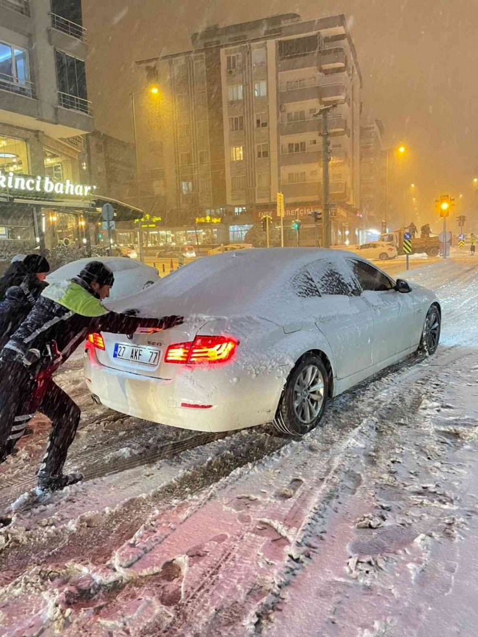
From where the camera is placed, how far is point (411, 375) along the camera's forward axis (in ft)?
17.7

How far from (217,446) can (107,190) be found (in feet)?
264

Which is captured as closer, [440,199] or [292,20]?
[440,199]

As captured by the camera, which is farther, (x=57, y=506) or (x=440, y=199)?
(x=440, y=199)

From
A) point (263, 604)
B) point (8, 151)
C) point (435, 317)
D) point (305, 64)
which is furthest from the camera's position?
point (305, 64)

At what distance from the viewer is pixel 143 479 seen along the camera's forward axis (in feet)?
10.9

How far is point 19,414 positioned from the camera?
2.98 m

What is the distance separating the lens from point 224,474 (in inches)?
132

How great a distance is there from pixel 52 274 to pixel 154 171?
5946cm

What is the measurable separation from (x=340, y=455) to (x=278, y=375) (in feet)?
2.52

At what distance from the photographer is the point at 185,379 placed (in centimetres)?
334

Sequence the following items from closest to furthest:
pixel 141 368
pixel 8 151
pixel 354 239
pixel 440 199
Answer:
pixel 141 368 < pixel 8 151 < pixel 440 199 < pixel 354 239

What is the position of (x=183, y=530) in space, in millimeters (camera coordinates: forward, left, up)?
(2689, 324, -1234)

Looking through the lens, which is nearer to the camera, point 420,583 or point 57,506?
point 420,583

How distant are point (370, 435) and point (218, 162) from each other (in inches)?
2399

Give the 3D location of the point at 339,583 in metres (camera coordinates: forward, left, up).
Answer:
(2.21, -0.48, -1.26)

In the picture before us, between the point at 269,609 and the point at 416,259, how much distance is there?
34601 millimetres

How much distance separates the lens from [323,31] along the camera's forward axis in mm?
53875

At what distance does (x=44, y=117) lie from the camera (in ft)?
71.2

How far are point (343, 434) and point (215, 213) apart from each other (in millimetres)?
58702

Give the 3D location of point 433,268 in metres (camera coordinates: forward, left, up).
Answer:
(22.55, -9.48, 2.45)

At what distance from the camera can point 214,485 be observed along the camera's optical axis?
3186mm

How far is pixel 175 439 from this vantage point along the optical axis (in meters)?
3.98
